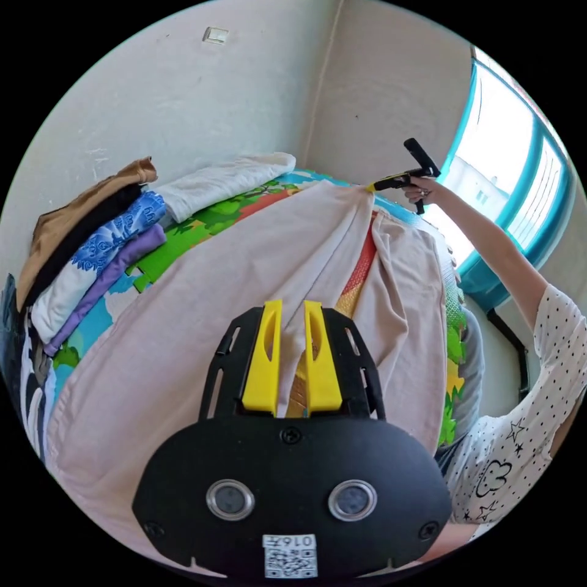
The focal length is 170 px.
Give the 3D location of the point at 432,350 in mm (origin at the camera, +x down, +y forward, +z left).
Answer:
(86, 229, -233)

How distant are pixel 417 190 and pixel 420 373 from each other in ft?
1.415

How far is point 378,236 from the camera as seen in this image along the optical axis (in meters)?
0.369

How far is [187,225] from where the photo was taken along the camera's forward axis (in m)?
0.353

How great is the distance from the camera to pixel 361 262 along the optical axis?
0.328 m

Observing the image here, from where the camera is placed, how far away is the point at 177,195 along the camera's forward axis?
34.2 cm

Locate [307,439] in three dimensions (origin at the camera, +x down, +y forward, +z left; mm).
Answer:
(45, 44, -4)

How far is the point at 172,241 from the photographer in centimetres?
31.9

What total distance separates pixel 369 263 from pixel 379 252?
4.5cm

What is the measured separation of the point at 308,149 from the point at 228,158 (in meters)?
0.909

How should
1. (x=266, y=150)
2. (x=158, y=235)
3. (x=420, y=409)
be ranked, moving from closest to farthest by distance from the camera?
(x=420, y=409) → (x=158, y=235) → (x=266, y=150)

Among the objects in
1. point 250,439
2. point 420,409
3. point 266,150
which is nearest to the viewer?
point 250,439

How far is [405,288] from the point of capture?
0.297 meters

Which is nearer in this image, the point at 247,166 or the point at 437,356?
the point at 437,356

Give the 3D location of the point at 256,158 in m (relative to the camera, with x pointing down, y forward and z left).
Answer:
(-0.532, 0.518, 0.144)

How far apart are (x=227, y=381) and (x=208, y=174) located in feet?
2.084

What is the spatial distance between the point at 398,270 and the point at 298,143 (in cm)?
135.3

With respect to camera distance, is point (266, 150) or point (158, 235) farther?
point (266, 150)

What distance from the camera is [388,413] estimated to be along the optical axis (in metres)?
0.175

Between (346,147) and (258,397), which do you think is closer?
(258,397)

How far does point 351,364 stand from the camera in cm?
7.5

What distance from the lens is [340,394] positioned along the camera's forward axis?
0.063 metres

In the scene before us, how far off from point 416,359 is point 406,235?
1.136 ft
